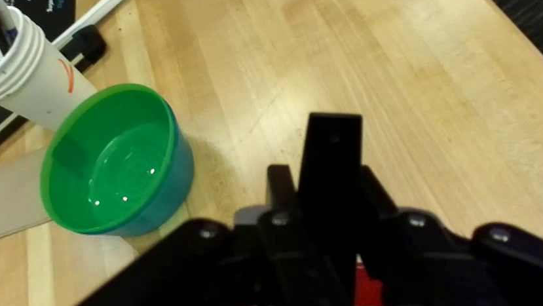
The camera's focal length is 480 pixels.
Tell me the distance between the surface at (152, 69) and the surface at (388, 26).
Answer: 8.5 inches
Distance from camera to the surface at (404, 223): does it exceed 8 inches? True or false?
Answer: false
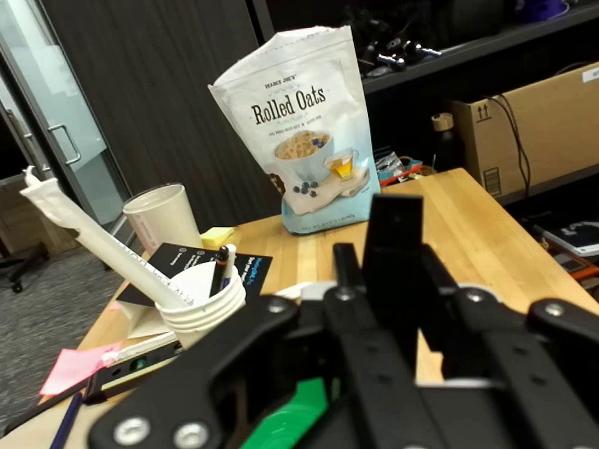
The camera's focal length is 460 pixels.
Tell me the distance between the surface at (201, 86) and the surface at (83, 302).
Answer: 96.9 inches
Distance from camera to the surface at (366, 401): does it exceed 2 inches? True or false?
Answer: true
